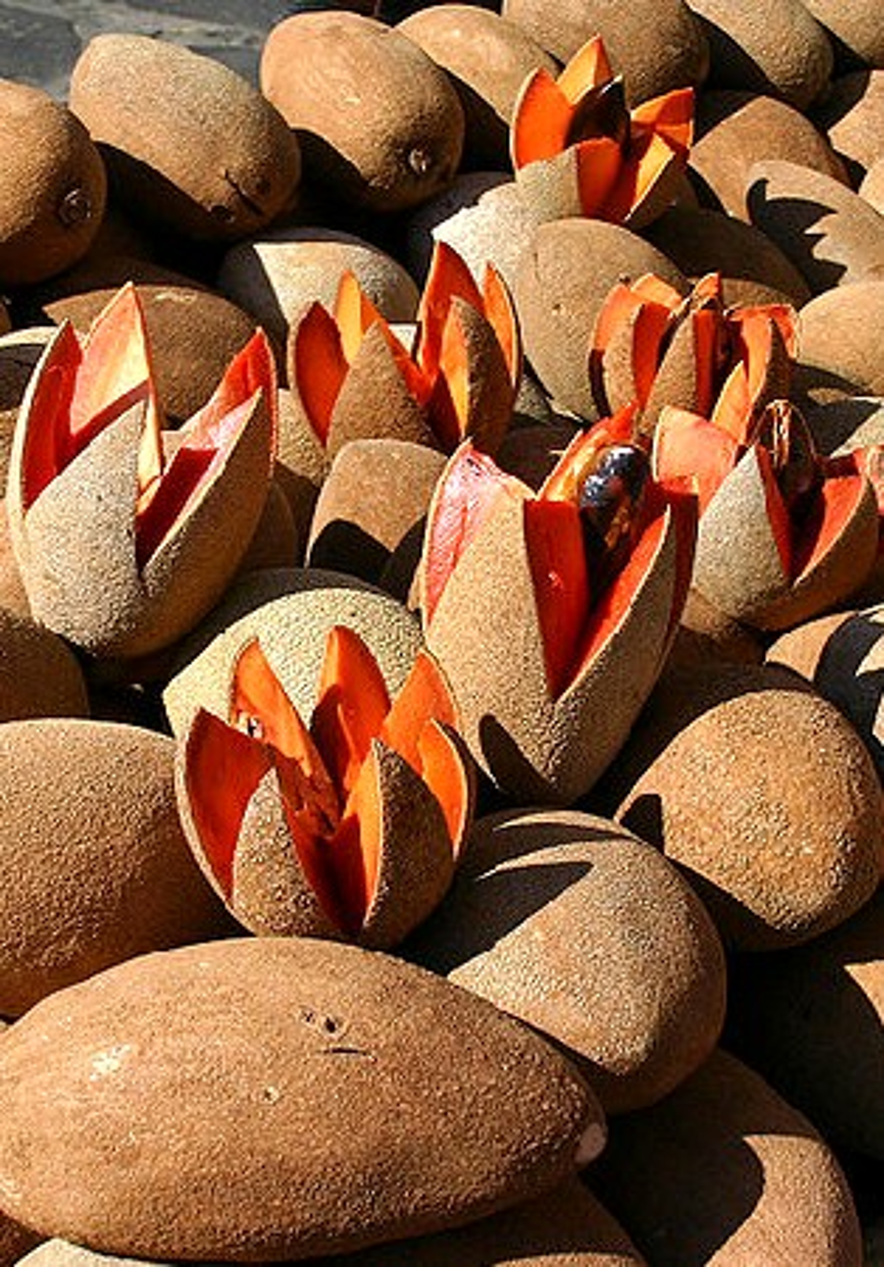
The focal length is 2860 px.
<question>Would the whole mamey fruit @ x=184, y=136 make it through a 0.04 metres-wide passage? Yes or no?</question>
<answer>No</answer>
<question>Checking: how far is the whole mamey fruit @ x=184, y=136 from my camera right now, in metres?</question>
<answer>It's about 1.410 metres away.</answer>
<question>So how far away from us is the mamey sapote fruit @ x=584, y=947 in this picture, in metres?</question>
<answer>Somewhere near 0.905 metres.</answer>
